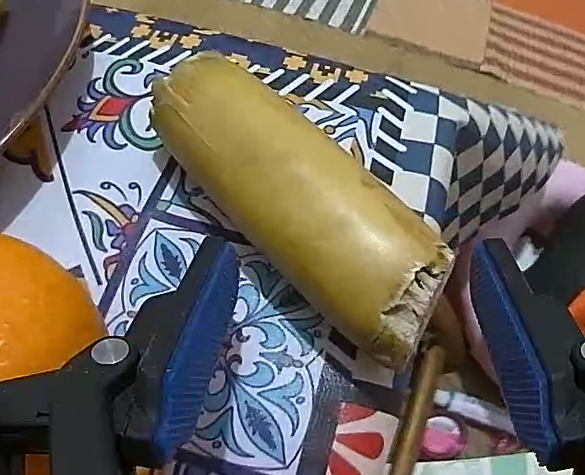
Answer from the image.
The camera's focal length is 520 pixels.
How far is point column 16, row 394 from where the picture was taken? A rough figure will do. 7 cm.
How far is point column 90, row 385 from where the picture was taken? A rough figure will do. 7 cm.
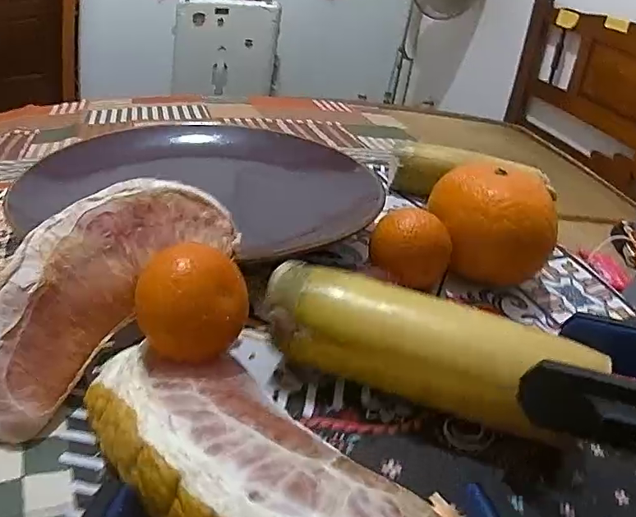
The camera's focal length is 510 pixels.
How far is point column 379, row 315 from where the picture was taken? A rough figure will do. 14 cm.
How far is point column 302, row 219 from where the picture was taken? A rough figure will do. 24 cm.
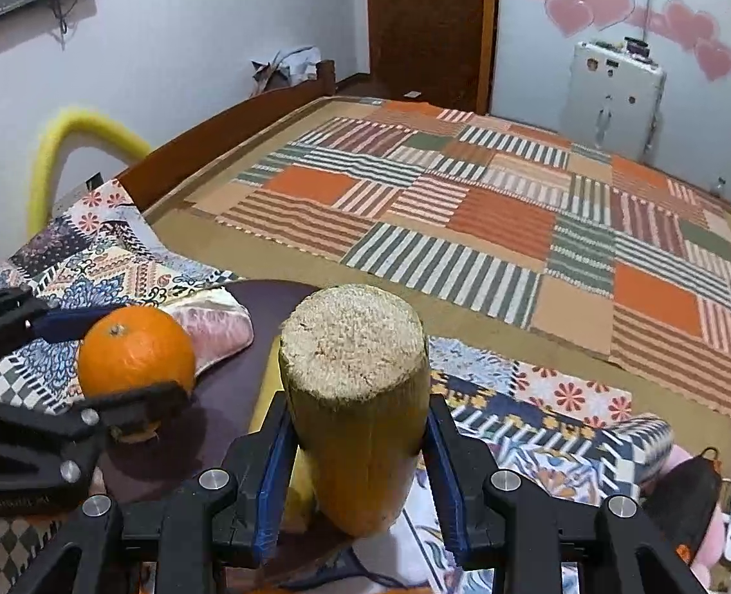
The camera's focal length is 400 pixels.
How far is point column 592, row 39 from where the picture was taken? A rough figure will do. 129 cm.
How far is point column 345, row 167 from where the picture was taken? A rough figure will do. 83 cm.
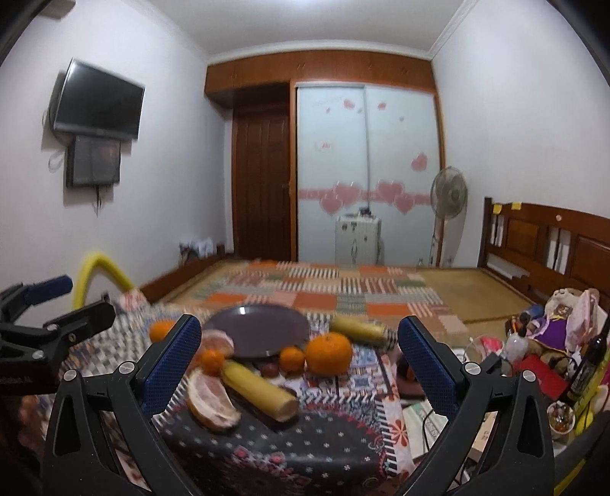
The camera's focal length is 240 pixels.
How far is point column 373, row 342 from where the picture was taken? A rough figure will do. 35 cm.
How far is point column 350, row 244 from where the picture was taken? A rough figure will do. 192 cm.
